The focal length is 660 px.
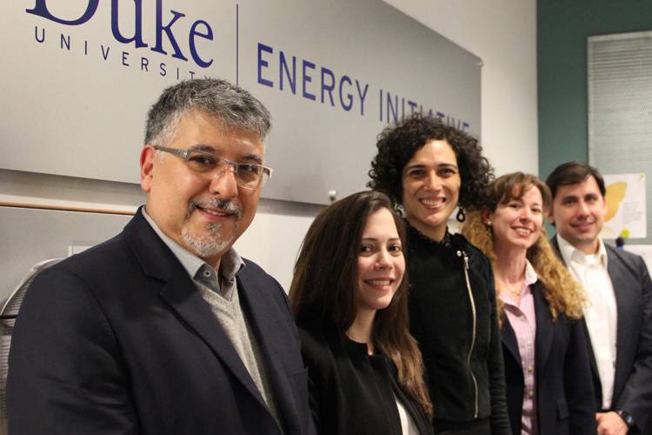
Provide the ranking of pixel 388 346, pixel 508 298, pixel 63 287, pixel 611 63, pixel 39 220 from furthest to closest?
1. pixel 611 63
2. pixel 508 298
3. pixel 388 346
4. pixel 39 220
5. pixel 63 287

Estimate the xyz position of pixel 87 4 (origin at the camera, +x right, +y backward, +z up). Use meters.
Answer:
(-0.51, -1.40, 0.45)

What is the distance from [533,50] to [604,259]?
5.58 ft

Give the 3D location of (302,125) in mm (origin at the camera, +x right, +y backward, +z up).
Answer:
(-74, -2045, 284)

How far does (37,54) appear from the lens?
51.8 inches

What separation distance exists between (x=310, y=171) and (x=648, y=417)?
1713mm

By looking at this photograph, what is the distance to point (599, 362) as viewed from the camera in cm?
261

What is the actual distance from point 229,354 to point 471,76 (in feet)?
7.70

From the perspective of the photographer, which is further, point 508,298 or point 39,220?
point 508,298

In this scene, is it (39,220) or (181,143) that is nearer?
(181,143)

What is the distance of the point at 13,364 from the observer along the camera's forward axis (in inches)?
37.0

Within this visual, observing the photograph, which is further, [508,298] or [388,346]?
[508,298]

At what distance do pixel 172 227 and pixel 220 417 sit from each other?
327mm

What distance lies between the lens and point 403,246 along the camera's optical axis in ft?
6.04

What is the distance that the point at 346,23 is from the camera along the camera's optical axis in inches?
88.4

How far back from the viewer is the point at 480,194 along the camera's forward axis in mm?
2182

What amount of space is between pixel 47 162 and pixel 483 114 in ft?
7.96

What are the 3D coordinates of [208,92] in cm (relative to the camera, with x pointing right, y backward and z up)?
(-20, -114, 22)

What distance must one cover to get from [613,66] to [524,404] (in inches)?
95.3

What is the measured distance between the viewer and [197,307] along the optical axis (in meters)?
1.10

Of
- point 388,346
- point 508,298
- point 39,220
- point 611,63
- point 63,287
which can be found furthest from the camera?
point 611,63

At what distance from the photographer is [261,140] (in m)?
1.20

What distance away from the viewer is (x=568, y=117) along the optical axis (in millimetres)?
3961
